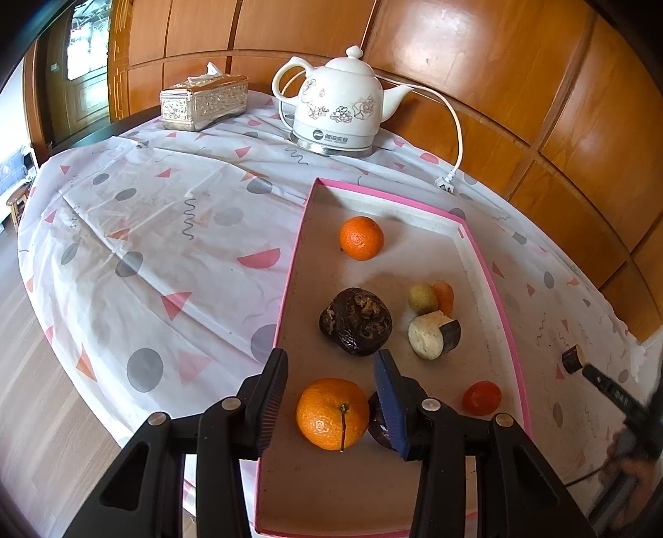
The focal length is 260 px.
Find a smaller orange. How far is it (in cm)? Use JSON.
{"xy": [361, 238], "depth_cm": 20.5}
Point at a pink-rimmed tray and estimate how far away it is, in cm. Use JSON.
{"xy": [491, 291], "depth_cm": 21.2}
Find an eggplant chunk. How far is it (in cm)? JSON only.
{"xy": [433, 334], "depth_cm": 16.4}
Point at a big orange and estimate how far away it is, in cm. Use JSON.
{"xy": [333, 414], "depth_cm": 11.3}
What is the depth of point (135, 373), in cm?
12.7
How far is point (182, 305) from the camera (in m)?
0.165
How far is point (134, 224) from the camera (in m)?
0.204
